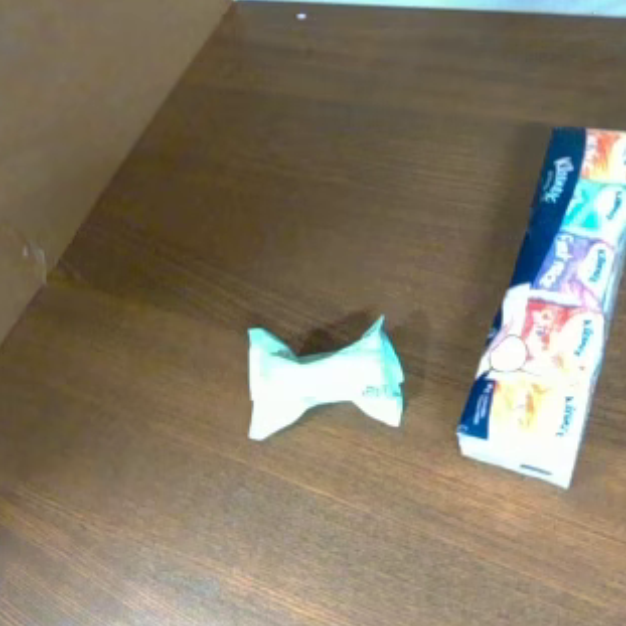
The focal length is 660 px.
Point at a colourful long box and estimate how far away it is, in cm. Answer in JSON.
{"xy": [520, 429], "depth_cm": 40.5}
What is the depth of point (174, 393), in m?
0.55
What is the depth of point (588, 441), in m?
0.44
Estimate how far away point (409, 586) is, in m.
0.43
